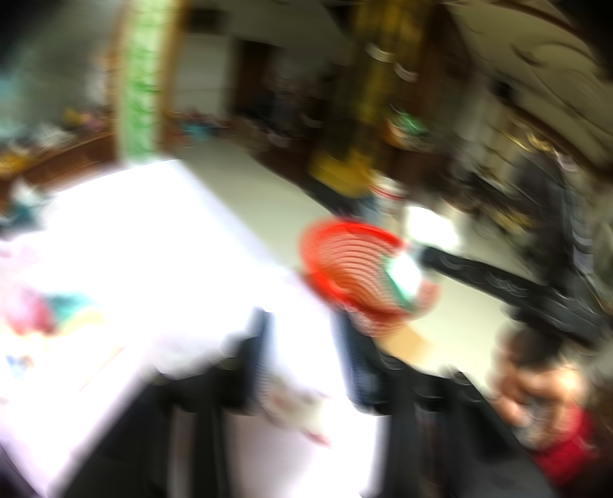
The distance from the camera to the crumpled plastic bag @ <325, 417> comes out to 18 cm.
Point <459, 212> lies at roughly 210 cm from the camera.
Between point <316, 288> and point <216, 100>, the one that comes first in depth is point <316, 288>.
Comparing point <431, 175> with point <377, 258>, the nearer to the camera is point <377, 258>.
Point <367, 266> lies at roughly 44 cm from the camera.
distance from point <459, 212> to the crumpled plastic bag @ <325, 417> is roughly 260 cm
